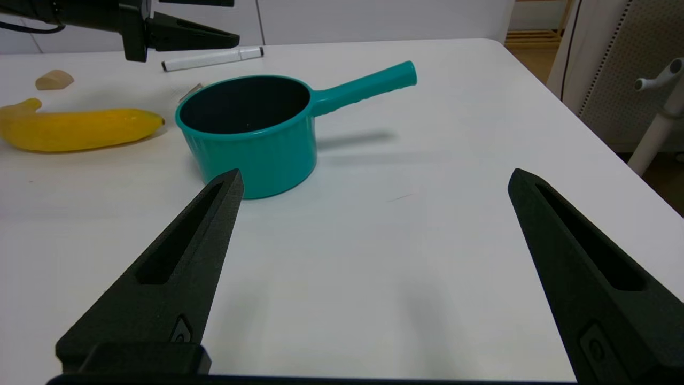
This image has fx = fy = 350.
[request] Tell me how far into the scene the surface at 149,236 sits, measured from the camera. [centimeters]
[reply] around 27.9 cm
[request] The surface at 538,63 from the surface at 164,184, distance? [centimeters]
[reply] around 226.1 cm
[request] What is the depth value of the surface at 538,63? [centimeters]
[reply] around 200.3 cm
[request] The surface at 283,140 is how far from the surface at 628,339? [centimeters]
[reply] around 23.6 cm
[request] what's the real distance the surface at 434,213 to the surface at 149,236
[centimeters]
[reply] around 23.4 cm
